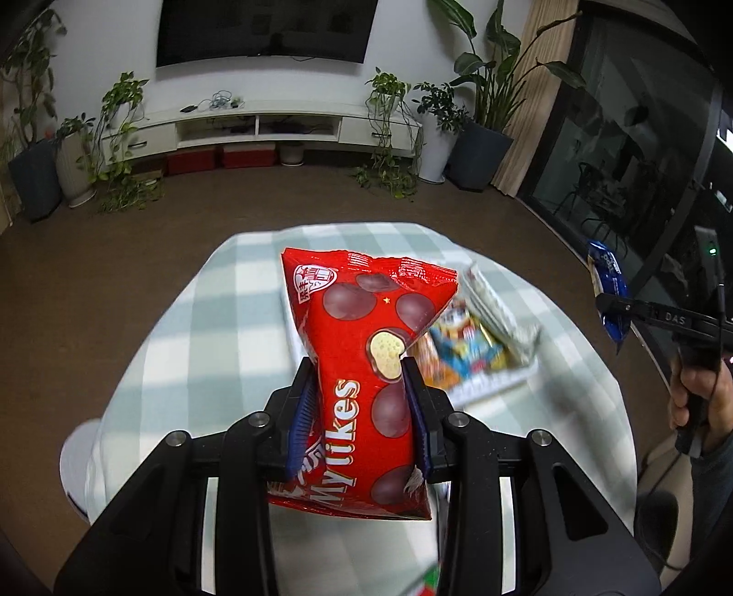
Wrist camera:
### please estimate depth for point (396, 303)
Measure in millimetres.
Around 105 mm.

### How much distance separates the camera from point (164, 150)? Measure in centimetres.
Around 116.1 cm.

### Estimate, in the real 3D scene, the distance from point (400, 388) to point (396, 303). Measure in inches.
Around 1.3 in.

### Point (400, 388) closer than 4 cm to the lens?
No.

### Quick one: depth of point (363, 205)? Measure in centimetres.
Around 145.9 cm.

